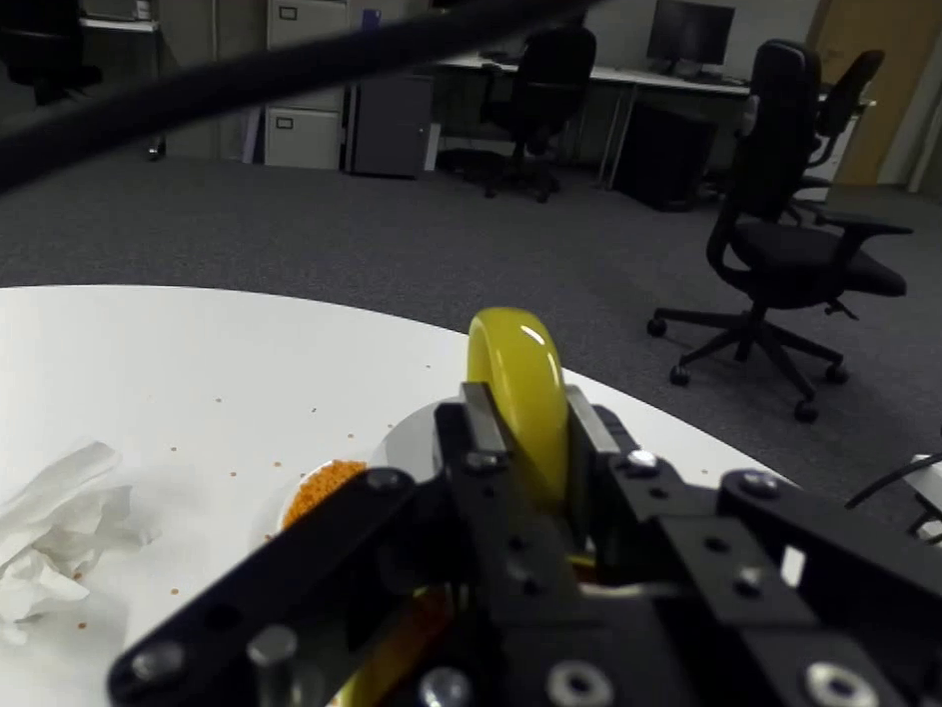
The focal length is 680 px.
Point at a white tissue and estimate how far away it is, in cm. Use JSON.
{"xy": [48, 533], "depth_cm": 39.7}
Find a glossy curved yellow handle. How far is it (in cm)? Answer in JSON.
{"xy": [513, 363], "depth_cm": 15.7}
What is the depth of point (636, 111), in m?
4.479
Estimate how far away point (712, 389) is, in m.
2.285
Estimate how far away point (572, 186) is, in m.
4.656
